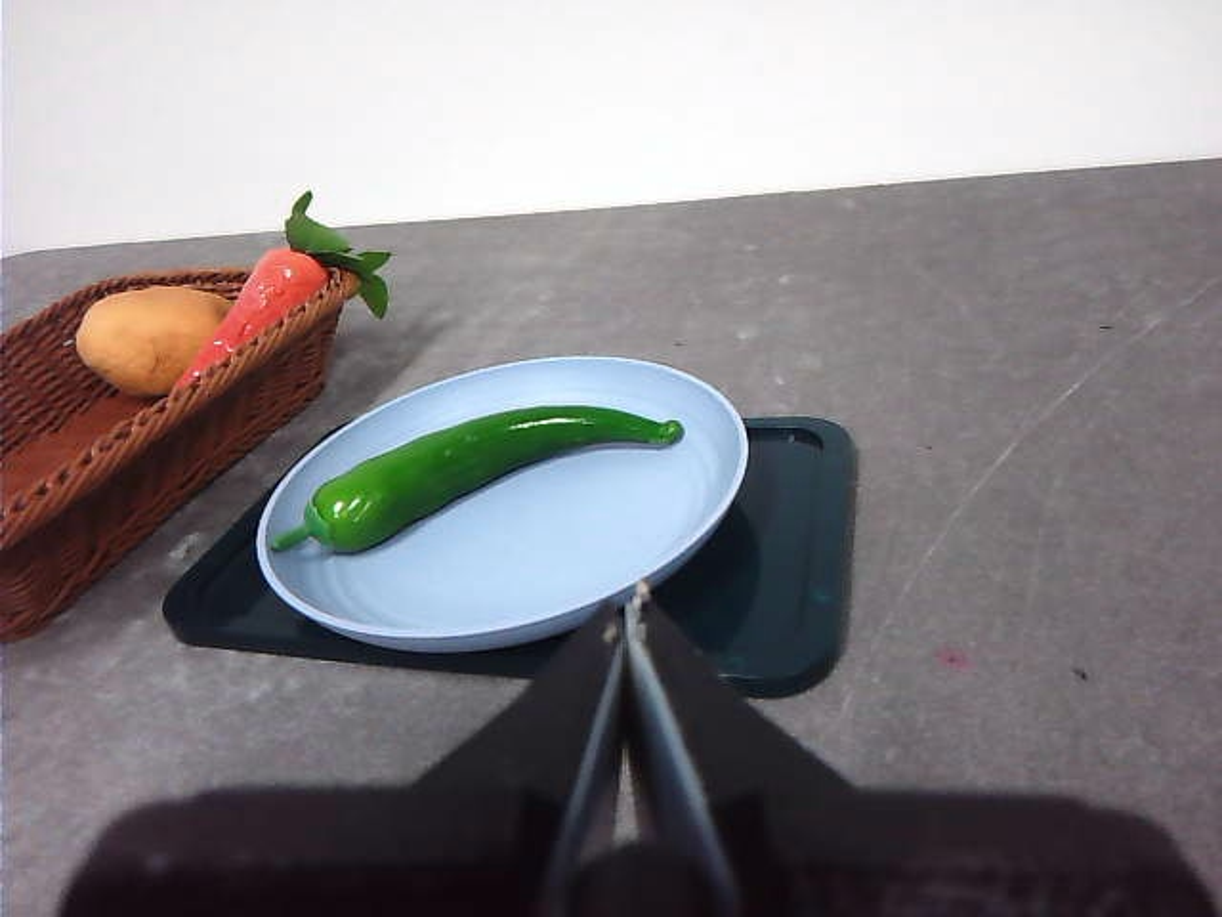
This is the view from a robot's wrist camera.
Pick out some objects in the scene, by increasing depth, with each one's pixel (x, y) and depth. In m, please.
- black tray: [764, 598]; 0.307 m
- brown wicker basket: [88, 470]; 0.341 m
- light blue plate: [527, 556]; 0.345 m
- green chili pepper: [363, 507]; 0.350 m
- red carrot: [281, 279]; 0.464 m
- brown potato: [142, 341]; 0.465 m

